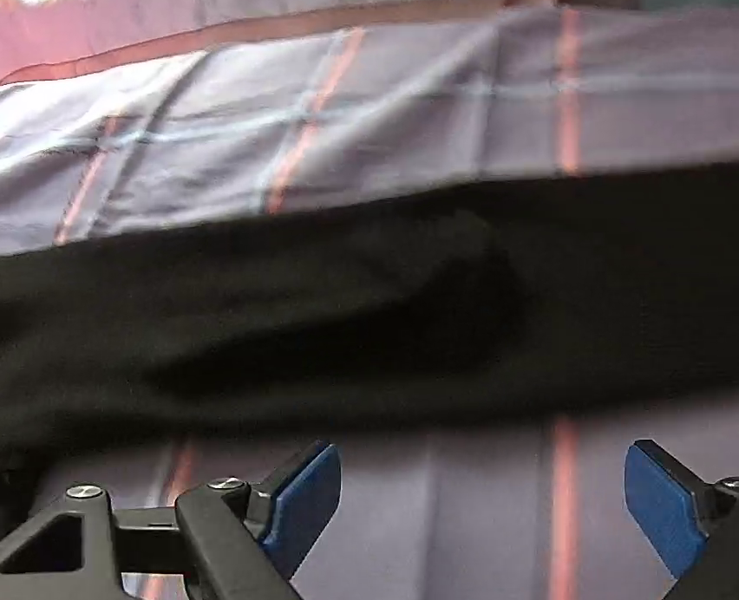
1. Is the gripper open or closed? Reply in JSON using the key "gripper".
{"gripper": "open"}
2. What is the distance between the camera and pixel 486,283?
Around 254 mm
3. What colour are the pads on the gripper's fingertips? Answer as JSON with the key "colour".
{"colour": "blue"}
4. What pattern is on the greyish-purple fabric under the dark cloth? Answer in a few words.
Plaid with crossing stripes
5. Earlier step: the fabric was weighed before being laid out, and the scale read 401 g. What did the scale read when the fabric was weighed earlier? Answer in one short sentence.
The scale read 401 g.
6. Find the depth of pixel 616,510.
Around 188 mm
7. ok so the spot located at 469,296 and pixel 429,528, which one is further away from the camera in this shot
The spot located at 469,296
